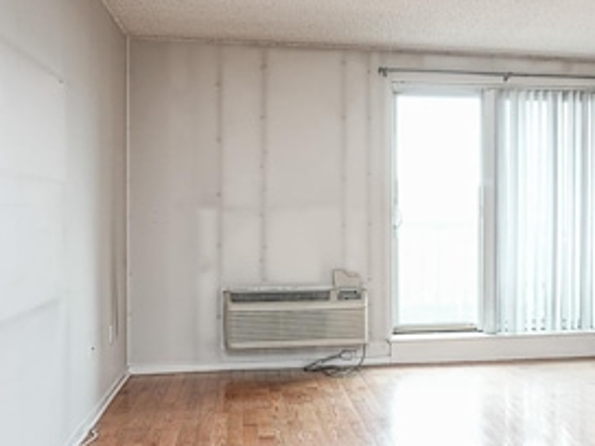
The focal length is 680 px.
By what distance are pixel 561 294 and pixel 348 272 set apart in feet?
5.63

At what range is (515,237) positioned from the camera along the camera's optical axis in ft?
16.9

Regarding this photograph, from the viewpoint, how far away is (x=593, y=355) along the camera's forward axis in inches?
206

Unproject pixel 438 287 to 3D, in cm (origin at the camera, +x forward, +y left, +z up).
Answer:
(533, -114, -51)

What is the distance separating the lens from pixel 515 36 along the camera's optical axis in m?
4.61

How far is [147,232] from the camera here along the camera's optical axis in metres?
5.10

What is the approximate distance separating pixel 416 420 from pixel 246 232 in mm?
2019

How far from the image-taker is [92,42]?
13.0ft

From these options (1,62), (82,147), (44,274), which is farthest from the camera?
(82,147)

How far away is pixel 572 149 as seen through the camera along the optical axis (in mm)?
5183

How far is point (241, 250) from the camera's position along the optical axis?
202 inches

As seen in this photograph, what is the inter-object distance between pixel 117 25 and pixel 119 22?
0.02 meters

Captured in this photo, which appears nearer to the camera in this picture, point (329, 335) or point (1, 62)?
point (1, 62)

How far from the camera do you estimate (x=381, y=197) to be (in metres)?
5.17

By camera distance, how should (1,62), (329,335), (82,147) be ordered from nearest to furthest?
(1,62) < (82,147) < (329,335)

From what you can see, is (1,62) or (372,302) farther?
(372,302)

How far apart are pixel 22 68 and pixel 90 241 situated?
1.38 metres

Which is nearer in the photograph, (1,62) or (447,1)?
(1,62)

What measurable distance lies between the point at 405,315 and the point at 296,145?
1572 mm

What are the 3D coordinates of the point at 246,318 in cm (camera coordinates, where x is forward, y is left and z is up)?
(494, 34, -68)

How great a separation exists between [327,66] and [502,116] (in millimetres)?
1405

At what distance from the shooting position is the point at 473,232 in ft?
17.3

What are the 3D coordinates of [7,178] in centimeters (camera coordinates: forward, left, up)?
(253, 97, 15)
